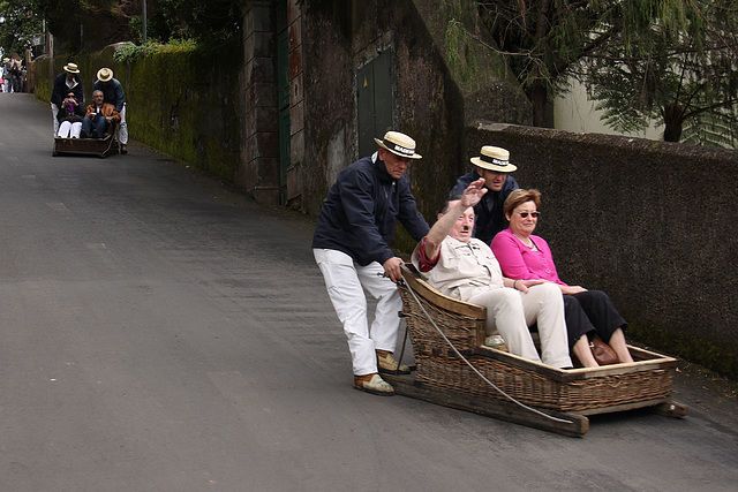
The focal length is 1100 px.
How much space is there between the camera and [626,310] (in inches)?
347

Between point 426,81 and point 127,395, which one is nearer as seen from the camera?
point 127,395

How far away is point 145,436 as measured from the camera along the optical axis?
5934 mm

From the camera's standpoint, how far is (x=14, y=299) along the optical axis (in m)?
9.52

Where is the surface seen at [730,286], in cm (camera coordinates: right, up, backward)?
(252, -28, -769)

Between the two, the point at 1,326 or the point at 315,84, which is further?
the point at 315,84

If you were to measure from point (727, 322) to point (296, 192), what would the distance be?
9.83 metres

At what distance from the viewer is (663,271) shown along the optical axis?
8352 millimetres

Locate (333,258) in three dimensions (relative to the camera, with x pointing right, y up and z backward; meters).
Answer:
(-0.23, -0.08, -7.29)

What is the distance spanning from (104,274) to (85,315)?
184 centimetres

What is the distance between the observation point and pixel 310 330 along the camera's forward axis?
8.88m

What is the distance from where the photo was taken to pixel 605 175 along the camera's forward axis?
8922 mm

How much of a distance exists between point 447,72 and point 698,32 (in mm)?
2935

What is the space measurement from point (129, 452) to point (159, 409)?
803 millimetres

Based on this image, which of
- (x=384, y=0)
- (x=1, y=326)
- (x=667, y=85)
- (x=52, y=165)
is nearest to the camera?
(x=1, y=326)

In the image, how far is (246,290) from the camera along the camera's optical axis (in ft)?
33.9

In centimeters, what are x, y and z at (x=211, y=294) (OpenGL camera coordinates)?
(-143, -44, -1002)

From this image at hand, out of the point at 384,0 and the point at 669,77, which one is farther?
the point at 384,0

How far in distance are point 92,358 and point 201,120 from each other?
14.3 meters

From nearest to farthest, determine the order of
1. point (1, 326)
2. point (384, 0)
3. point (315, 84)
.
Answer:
point (1, 326) → point (384, 0) → point (315, 84)

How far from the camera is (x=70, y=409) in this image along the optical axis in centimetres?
639

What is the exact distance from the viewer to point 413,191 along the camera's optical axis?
41.0ft

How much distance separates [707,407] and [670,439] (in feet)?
3.06
